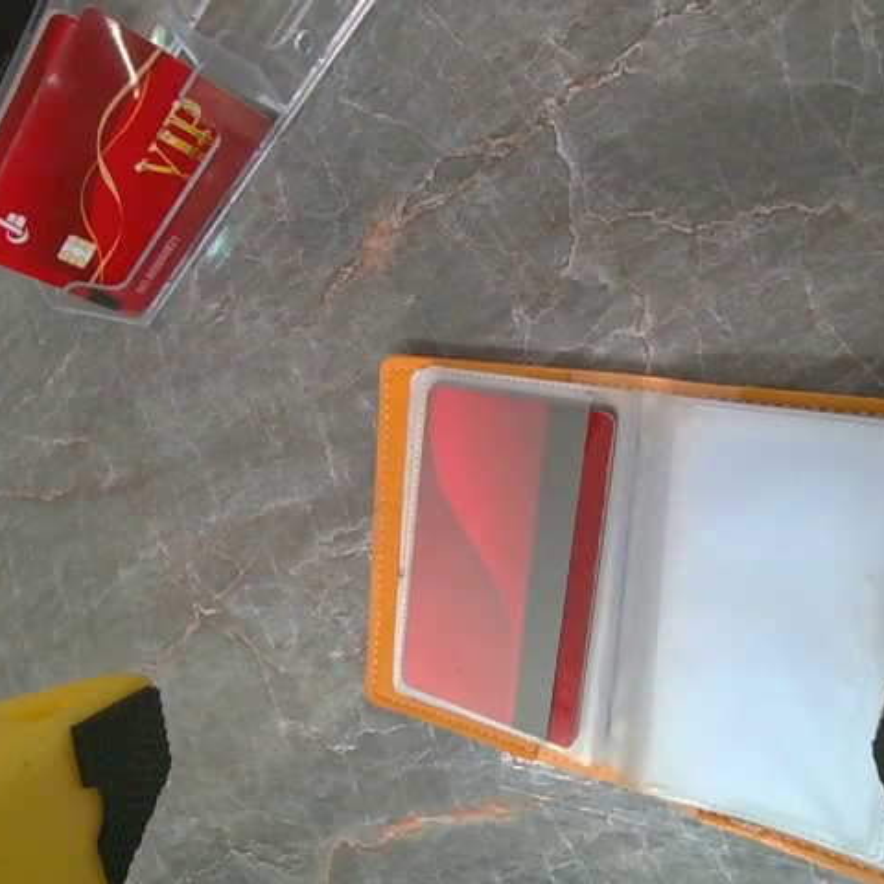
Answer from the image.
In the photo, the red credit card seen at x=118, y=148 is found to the left of the gripper.
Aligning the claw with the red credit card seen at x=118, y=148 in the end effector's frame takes 0.117 metres to the left and 0.057 metres up.
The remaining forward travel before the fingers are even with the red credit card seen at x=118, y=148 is 0.156 metres.
